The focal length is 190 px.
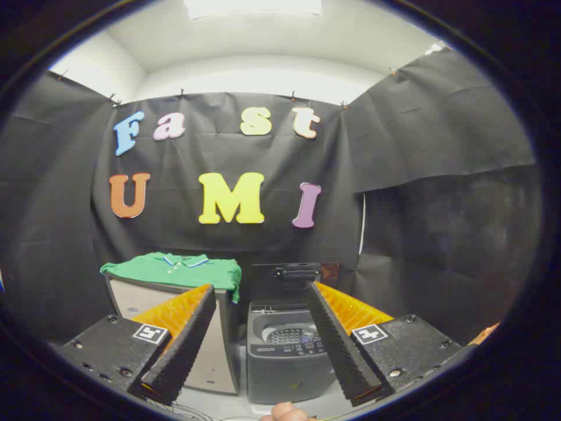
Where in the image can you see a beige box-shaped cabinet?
[214,356]

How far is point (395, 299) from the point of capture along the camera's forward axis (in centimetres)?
70.8

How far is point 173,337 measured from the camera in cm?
6.1

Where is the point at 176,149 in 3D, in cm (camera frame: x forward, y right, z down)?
(91.4, -59.1, -41.1)

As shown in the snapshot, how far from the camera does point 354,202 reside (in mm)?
1079

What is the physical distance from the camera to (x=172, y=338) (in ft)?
0.20

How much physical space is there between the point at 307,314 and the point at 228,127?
1183 millimetres

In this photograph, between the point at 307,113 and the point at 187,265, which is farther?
the point at 307,113

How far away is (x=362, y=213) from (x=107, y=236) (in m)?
1.61

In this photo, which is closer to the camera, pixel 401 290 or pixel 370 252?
pixel 401 290

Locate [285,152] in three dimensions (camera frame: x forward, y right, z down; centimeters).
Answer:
(103.5, 3.2, -37.8)

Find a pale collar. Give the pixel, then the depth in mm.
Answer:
(197, 261), 577 mm

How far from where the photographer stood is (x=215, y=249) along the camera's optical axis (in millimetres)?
985

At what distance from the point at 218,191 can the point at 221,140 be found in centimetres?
34.2

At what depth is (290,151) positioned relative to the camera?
1.04 meters

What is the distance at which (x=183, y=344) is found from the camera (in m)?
0.06

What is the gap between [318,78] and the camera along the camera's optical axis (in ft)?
3.57

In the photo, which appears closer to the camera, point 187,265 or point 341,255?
point 187,265

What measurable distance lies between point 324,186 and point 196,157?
766 mm
